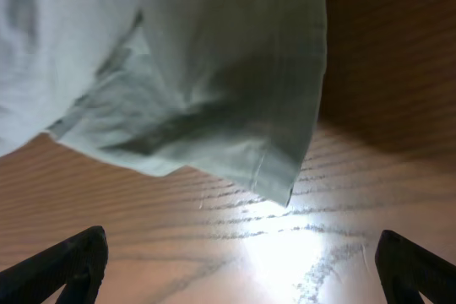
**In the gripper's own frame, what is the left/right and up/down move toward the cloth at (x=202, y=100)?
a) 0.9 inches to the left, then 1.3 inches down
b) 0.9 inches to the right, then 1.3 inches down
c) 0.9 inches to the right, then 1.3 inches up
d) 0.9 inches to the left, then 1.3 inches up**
d

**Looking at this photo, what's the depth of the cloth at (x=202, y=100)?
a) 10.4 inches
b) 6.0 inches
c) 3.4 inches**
b

